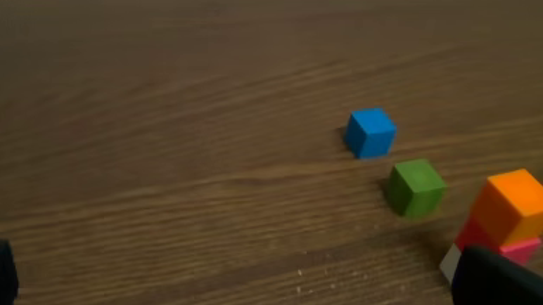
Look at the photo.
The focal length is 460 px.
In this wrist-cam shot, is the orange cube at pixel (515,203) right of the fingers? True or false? True.
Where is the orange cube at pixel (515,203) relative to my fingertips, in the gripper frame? 139 mm right, 74 mm down, 123 mm forward.
